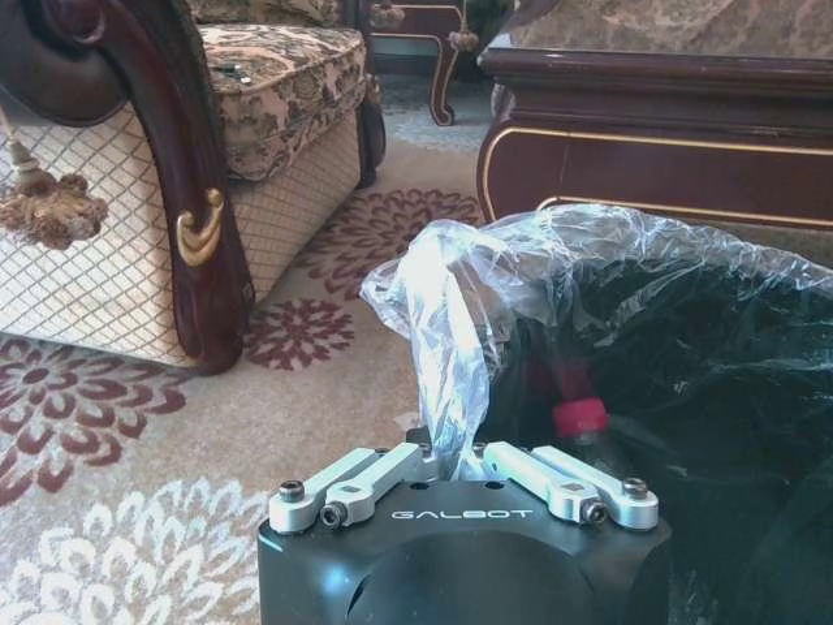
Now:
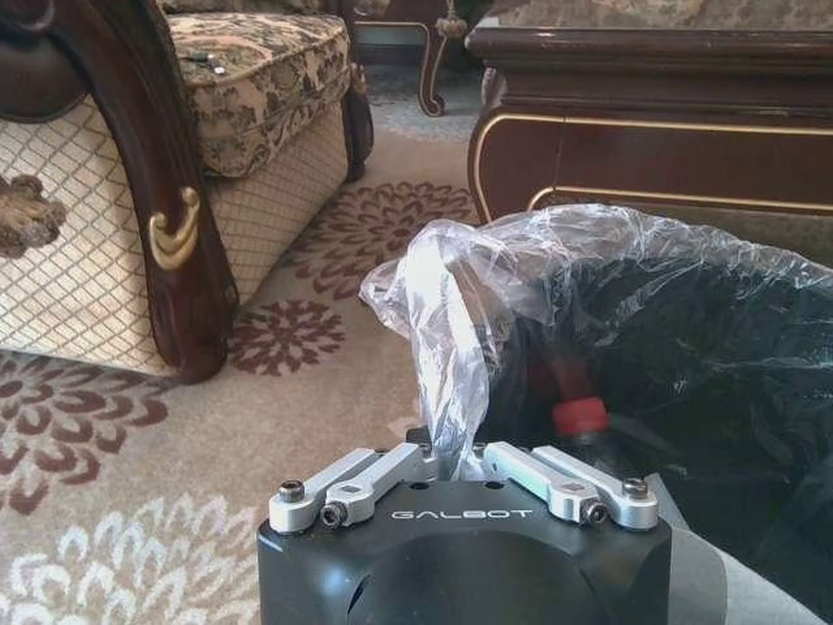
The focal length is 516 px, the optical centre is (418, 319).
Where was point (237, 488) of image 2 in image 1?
[251, 474]
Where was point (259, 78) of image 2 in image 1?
[282, 88]
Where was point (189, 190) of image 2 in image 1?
[214, 192]
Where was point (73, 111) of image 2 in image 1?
[114, 116]
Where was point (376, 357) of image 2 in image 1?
[385, 355]
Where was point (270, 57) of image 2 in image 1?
[292, 68]
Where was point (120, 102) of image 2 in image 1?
[156, 108]
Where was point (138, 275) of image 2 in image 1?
[164, 270]
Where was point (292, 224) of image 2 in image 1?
[306, 227]
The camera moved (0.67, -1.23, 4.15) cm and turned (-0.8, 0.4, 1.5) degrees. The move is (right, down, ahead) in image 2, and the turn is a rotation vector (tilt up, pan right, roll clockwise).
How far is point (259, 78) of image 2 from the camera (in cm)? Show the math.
Same point in image 1: (282, 88)
Lens distortion: small
With the camera's turn undone = (282, 88) rotated by (0.8, -0.4, -1.5) degrees = (271, 83)
Shift in x = 271 - 259 = 12 px
Pixels from centre = 271 - 418 = -147 px
Depth = (focal length * move right - pixels from centre * move ahead) / shift = (516 * 0.67 - (-147) * 4.15) / 12 = (345.72 - (-610.05)) / 12 = 955.77 / 12 = 79.6 cm
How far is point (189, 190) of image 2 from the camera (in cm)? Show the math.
Same point in image 1: (214, 192)
Lens distortion: small
With the camera's turn undone = (214, 192) rotated by (0.8, -0.4, -1.5) degrees = (206, 189)
Shift in x = 206 - 189 = 17 px
Pixels from centre = 206 - 418 = -212 px
Depth = (focal length * move right - pixels from centre * move ahead) / shift = (516 * 0.67 - (-212) * 4.15) / 17 = (345.72 - (-879.8)) / 17 = 1225.52 / 17 = 72.1 cm
